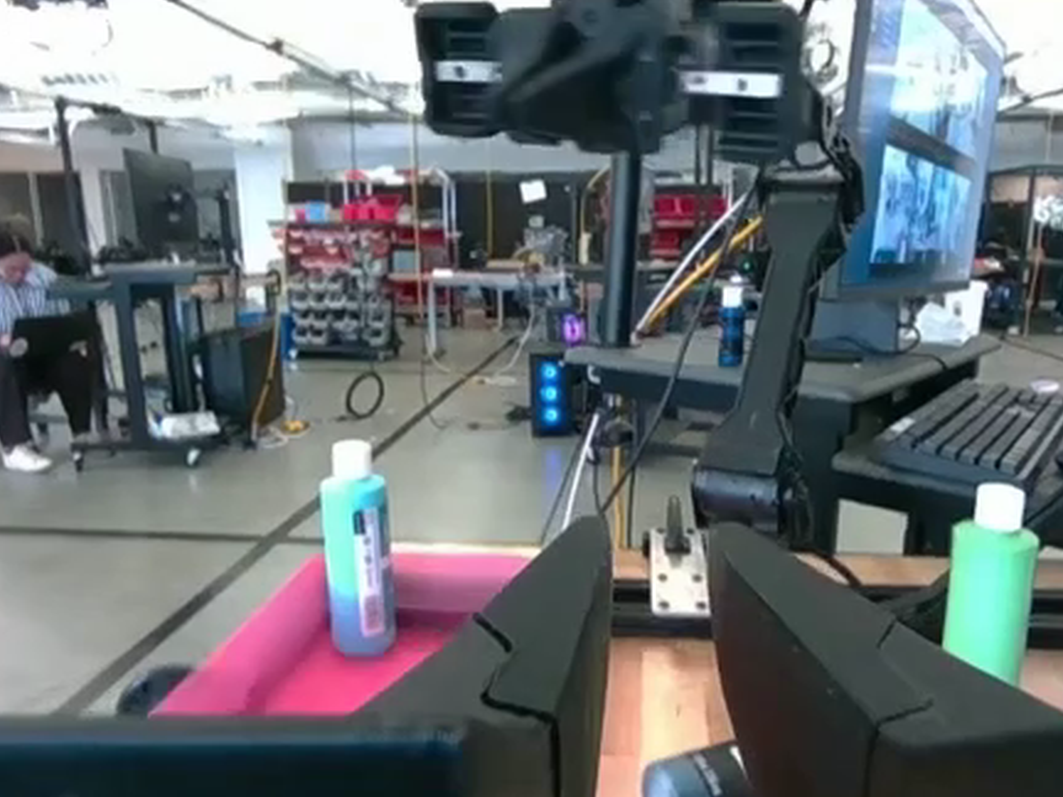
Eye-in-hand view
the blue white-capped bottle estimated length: 16.5 cm.
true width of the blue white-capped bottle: 4.8 cm.
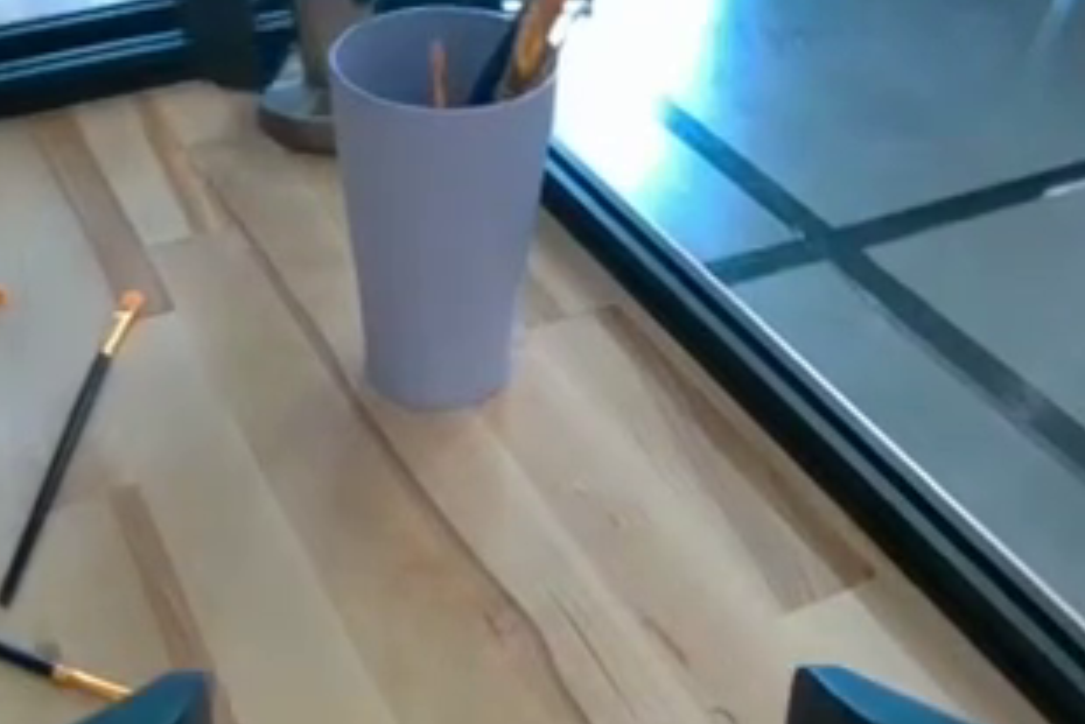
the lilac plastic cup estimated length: 14.3 cm.
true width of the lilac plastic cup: 6.7 cm.
